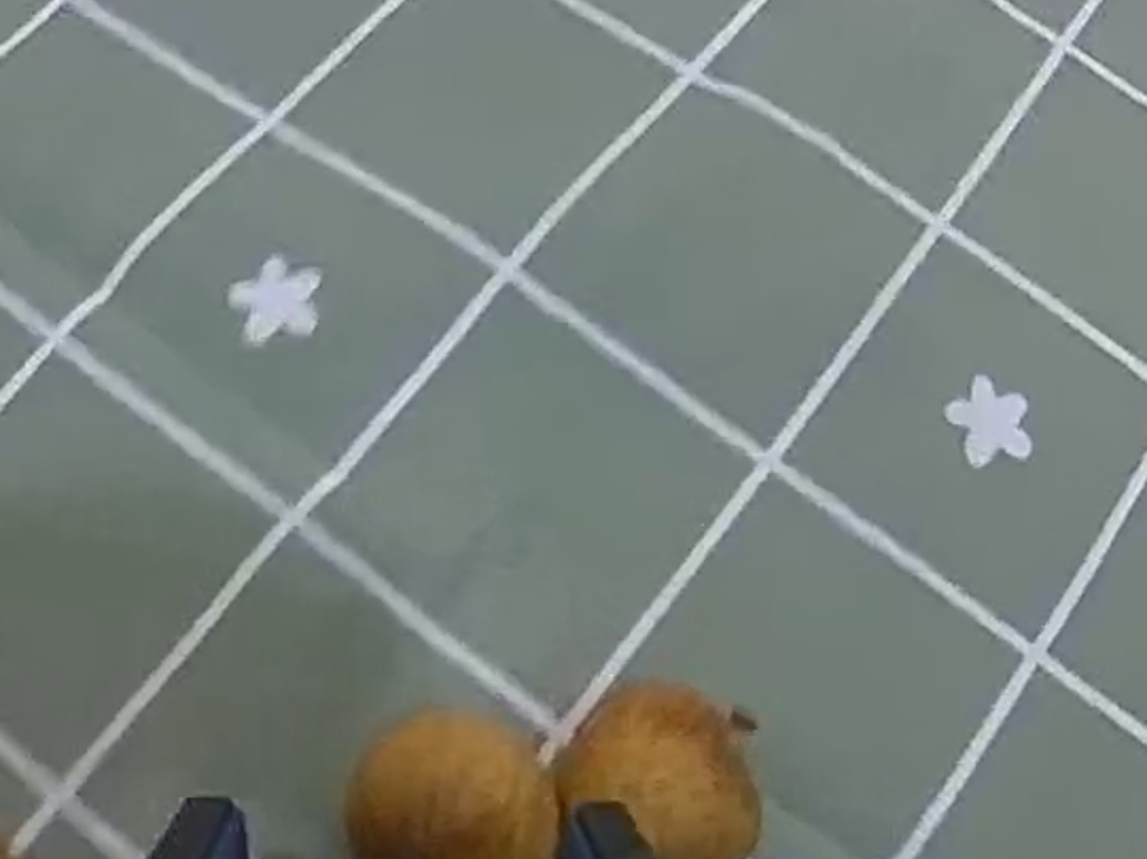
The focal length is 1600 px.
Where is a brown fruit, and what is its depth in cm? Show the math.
Location: (662, 751)
Opposite edges: (587, 713), (760, 836)
Size in pixels = √((760 - 587)² + (836 - 713)²) = 212 px
Actual size ≈ 2.6 cm
Depth = focal length × actual size / size in pixels = 1600 × 2.6 / 212 = 19.6 cm
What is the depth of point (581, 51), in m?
0.249
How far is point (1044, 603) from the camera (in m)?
0.210
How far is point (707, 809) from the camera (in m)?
0.181
